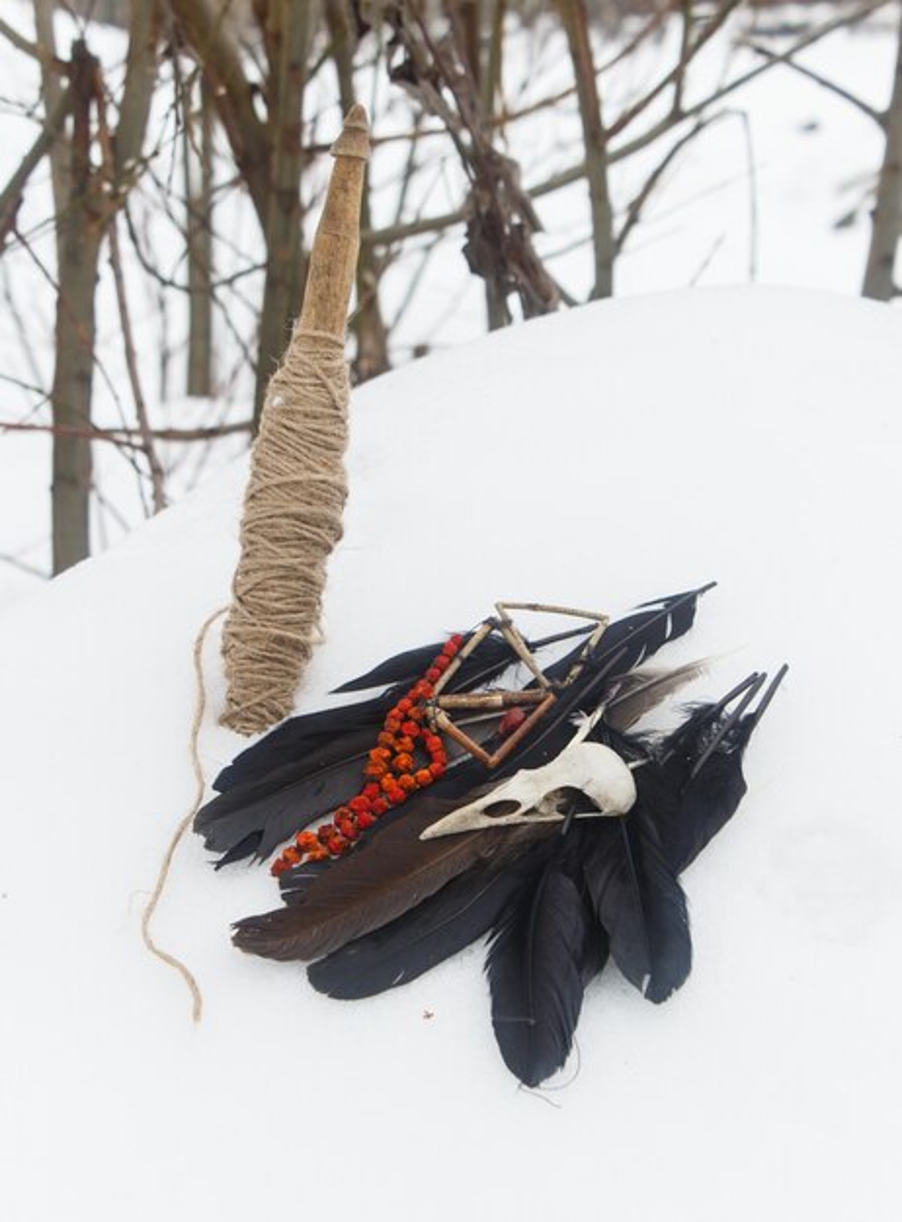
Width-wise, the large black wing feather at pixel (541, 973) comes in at 3.9 centimetres.
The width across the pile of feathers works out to 21.0 centimetres.
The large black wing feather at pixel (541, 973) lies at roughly 75.6 centimetres from the camera.
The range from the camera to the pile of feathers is 80.4 centimetres.
